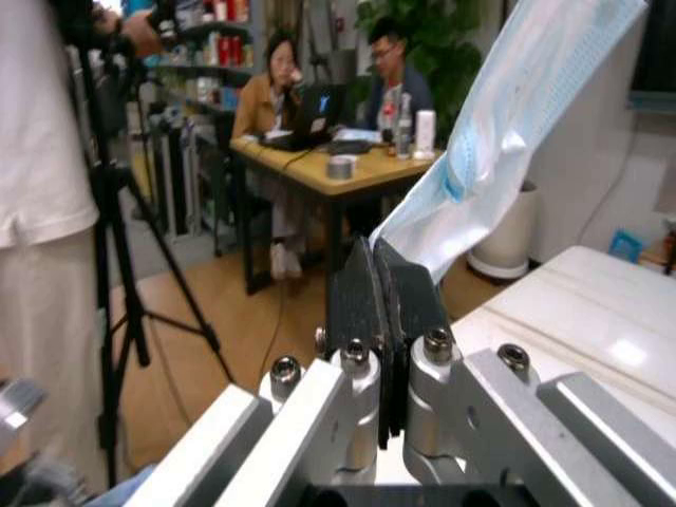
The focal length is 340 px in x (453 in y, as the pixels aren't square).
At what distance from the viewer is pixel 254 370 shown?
1645 millimetres

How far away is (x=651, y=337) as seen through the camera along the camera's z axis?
20.19 inches

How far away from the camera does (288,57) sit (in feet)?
6.31

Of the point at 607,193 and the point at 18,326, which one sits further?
the point at 607,193

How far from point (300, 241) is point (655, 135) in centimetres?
196.6

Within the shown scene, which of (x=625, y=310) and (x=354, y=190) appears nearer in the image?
(x=625, y=310)

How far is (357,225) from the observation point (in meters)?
2.36

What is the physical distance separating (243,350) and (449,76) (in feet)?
6.20

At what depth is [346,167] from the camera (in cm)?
128.7

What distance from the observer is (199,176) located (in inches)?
109.99

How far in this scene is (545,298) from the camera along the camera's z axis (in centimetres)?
59.7

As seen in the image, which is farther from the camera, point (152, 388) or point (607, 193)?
point (607, 193)

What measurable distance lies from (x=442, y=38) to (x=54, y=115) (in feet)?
7.23

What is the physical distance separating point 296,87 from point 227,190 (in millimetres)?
622

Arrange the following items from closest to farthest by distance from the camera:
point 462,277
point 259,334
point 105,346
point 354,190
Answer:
point 105,346, point 354,190, point 259,334, point 462,277

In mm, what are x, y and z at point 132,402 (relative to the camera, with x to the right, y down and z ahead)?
(-873, 464, 1456)

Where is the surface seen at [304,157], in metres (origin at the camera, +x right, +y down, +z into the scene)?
(-0.142, -0.347, 1.570)

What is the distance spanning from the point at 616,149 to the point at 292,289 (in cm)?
199.3

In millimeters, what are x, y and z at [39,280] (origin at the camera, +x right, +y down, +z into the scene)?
(-550, 30, 626)

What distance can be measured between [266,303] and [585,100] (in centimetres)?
209.8

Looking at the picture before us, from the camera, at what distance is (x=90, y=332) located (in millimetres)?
718

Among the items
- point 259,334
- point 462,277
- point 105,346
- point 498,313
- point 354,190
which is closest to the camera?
point 498,313

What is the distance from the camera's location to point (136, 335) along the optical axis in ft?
2.89
